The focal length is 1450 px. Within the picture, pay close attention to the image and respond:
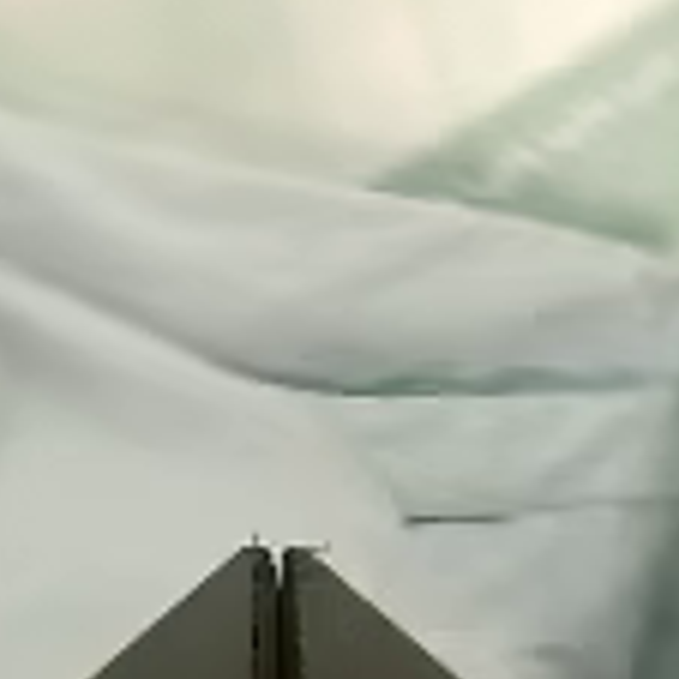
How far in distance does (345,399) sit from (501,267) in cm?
6.2

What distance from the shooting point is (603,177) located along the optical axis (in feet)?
1.491

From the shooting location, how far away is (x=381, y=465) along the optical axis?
0.407 m

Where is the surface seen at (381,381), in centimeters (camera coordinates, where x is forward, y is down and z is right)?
(40.4, 1.2, 1.2)

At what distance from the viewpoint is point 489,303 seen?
418 mm

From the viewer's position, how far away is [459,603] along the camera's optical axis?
1.434 feet

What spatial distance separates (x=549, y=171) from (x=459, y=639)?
0.475 ft

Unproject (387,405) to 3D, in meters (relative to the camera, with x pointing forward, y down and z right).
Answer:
(0.406, 0.019, 0.013)

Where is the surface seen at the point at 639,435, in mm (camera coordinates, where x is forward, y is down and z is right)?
(475, 32, 98)

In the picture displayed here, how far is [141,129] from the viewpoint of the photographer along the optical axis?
1.147 ft

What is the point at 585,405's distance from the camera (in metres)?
0.457

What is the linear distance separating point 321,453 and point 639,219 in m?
0.144

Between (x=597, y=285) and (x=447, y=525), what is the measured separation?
88mm

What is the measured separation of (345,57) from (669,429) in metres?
0.180

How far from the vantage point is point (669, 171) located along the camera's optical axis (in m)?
0.473

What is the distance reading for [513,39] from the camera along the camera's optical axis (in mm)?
423

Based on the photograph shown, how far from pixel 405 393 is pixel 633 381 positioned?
0.318 ft

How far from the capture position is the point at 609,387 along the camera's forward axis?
463mm
